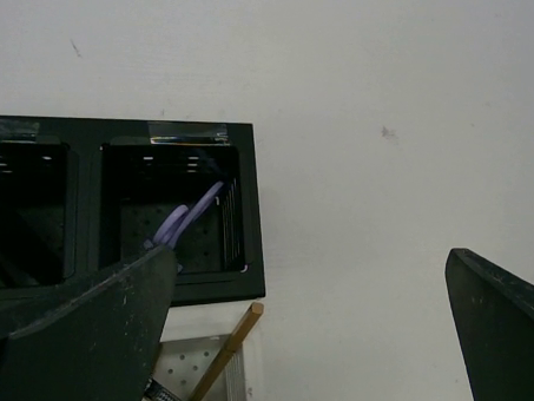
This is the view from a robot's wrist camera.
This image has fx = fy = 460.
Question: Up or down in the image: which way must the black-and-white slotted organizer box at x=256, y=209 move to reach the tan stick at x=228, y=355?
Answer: down

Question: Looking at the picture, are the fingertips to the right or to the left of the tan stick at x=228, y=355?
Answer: right

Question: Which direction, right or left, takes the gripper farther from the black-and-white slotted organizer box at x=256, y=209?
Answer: right

